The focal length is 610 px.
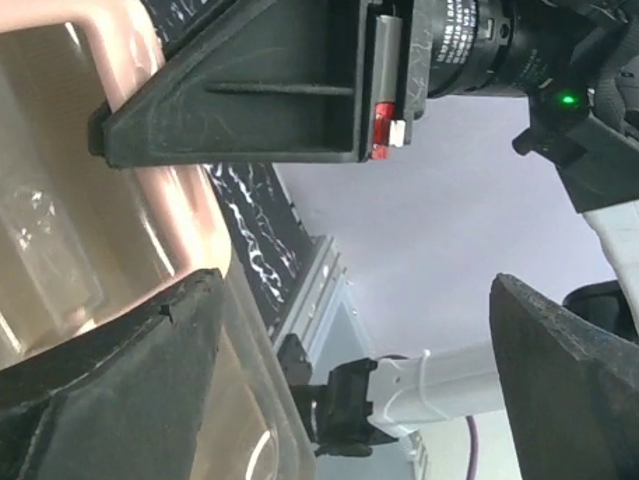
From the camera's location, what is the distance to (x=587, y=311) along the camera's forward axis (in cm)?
46.2

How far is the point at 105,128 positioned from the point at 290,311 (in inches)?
23.51

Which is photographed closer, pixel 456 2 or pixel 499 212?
pixel 456 2

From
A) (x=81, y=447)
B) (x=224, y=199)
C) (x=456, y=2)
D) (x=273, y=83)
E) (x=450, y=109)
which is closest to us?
(x=81, y=447)

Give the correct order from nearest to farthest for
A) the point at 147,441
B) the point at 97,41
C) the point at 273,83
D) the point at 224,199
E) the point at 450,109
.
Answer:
the point at 147,441
the point at 97,41
the point at 273,83
the point at 224,199
the point at 450,109

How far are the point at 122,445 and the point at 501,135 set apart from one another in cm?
71.1

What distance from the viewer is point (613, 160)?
261 mm

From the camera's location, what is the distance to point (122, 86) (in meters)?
0.18

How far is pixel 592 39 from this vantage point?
244mm

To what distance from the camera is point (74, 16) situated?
17.0 cm

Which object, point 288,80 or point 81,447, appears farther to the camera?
point 288,80

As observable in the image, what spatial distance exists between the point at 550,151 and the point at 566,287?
64.7 cm

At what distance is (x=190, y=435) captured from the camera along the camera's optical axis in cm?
12.9

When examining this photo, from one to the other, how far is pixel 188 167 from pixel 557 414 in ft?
0.45

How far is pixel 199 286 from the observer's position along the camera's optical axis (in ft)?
0.44

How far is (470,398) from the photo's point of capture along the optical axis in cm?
52.5

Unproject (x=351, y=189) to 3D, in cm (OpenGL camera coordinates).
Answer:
(4.6, 7.0, -83.4)

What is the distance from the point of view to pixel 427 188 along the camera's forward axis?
31.82 inches

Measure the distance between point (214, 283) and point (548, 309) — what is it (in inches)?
3.09

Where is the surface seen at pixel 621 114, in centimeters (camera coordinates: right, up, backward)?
(13.2, 5.5, -25.2)

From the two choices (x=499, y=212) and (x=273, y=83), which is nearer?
(x=273, y=83)

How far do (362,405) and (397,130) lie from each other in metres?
0.44

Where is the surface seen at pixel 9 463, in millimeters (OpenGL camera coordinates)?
(-31, -23, -64)
